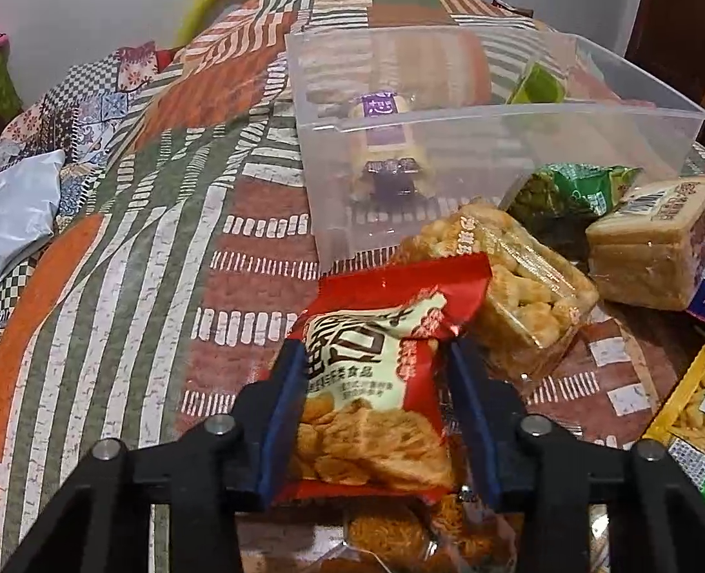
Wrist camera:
Guess how far the red-and-cream snack bag seen at (373, 369) is from the lens. In centimetres, please.
Answer:
10.9 centimeters
How far away does the green packet seen at (567, 193) sit from the point where this was shot? In centimetres, please.
Answer:
15.6 centimeters
Length of the straight line joining the patchwork bedspread seen at (135, 245) and the green packet seen at (567, 193)? In centimetres, please.
Answer:
23.0 centimeters
Which of the wrapped bread loaf seen at (657, 239) and the spot at pixel (264, 464) is the camera farther from?
Answer:
the wrapped bread loaf seen at (657, 239)
How far into the scene is the patchwork bedspread seen at (135, 245), counting from the camera? In centimetres, please.
Answer:
20.6 centimeters
Find the depth of the spot at pixel (537, 159). In centimetres, please.
Answer:
16.8 centimeters
Of the spot at pixel (422, 257) and the spot at pixel (228, 180), which has the smaller depth?
Answer:
the spot at pixel (422, 257)
Taking depth into account, what's the distance between the red-and-cream snack bag seen at (373, 369) and the spot at pixel (228, 180)? In centimetres, please.
Answer:
18.0 centimeters
